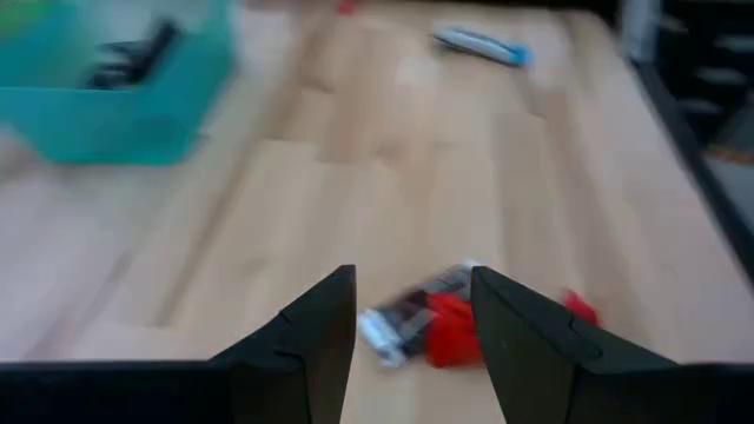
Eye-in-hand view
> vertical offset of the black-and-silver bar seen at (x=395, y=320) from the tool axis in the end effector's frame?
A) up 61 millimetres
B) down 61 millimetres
B
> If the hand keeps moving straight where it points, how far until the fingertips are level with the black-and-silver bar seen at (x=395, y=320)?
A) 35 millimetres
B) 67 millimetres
B
